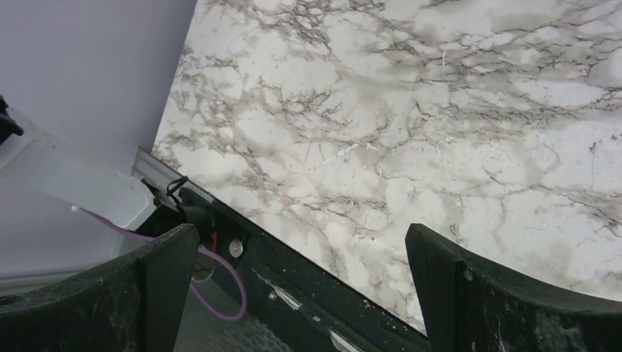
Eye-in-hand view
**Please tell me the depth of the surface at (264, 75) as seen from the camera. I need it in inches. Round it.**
23 inches

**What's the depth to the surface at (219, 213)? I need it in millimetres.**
610 millimetres

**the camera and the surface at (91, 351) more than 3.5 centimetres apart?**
yes

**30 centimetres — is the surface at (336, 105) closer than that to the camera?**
no

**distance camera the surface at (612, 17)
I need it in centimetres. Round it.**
33 centimetres

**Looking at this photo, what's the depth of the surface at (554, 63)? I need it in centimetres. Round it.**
35 centimetres

